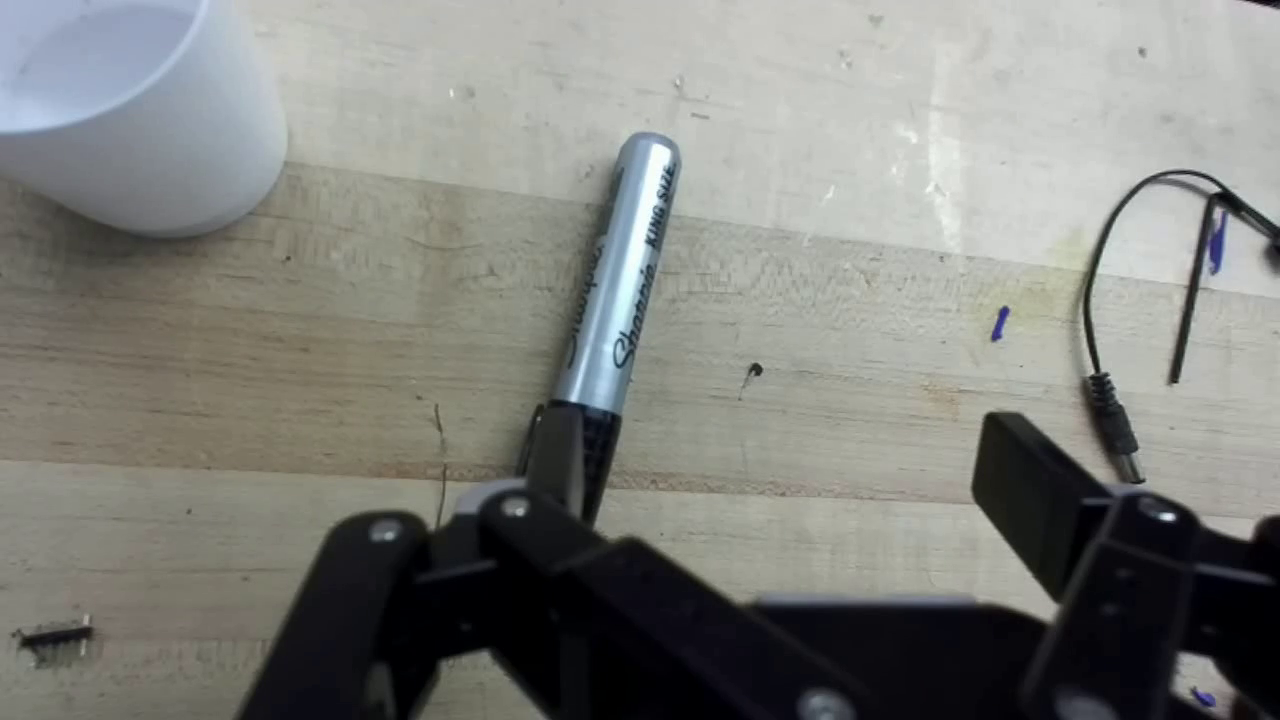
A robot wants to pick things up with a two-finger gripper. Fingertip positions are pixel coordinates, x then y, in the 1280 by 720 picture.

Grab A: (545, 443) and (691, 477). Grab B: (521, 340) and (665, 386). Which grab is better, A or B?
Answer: B

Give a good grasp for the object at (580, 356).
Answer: [[542, 294], [670, 330]]

